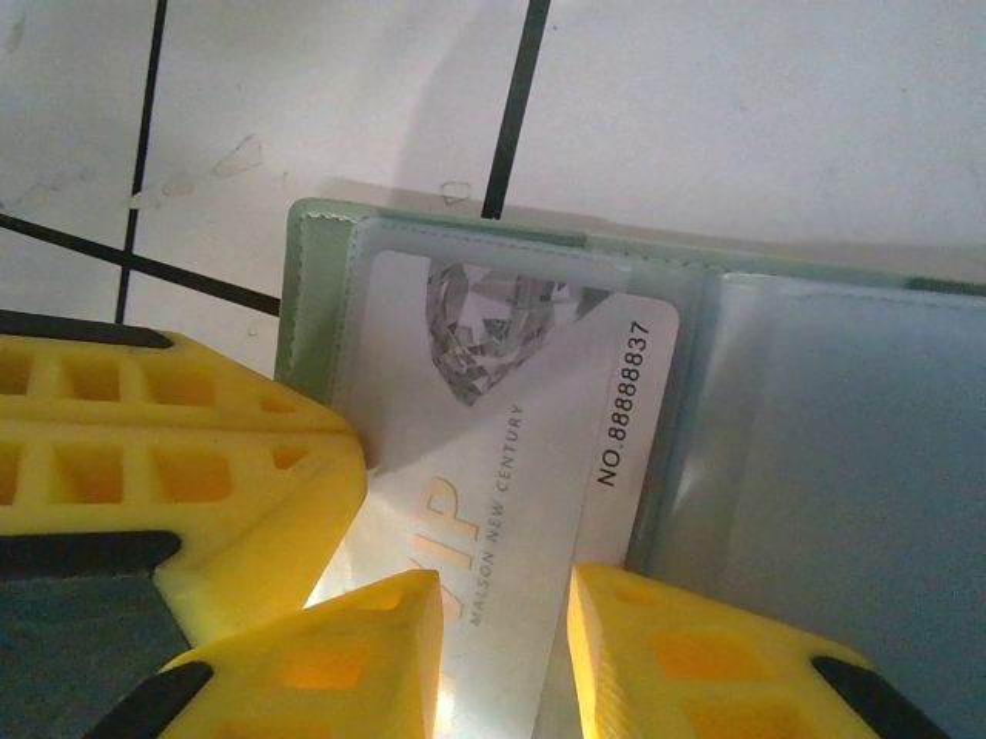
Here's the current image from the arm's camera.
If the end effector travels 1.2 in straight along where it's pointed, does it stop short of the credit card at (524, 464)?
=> no
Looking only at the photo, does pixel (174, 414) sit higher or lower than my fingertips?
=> higher
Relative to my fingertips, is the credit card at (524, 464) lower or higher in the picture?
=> higher
